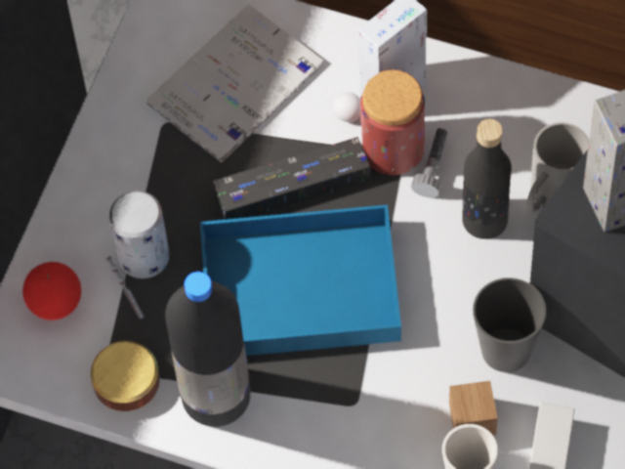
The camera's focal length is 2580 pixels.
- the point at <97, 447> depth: 4.09 m
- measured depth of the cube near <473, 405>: 3.18 m
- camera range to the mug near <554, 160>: 3.38 m
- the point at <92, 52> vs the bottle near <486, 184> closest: the bottle near <486, 184>
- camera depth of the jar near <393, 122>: 3.27 m
